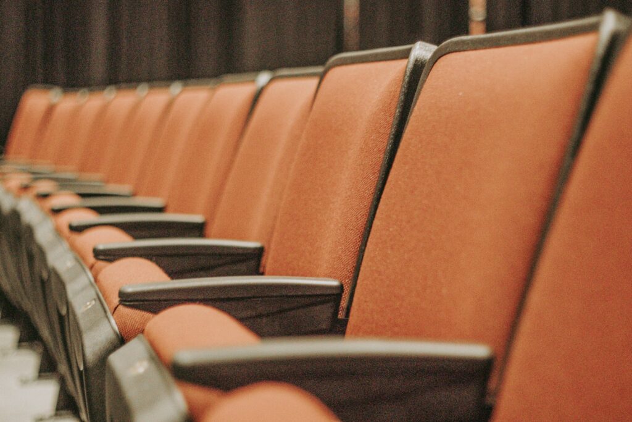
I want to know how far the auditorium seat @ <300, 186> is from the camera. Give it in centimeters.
170 centimeters.
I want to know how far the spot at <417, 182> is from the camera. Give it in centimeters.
134 centimeters.
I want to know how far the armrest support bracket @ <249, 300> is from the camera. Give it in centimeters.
147 centimeters.
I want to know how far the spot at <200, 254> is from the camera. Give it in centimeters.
185 centimeters.
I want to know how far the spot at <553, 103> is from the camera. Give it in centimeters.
117 centimeters.
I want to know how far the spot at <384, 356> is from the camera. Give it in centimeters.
109 centimeters.
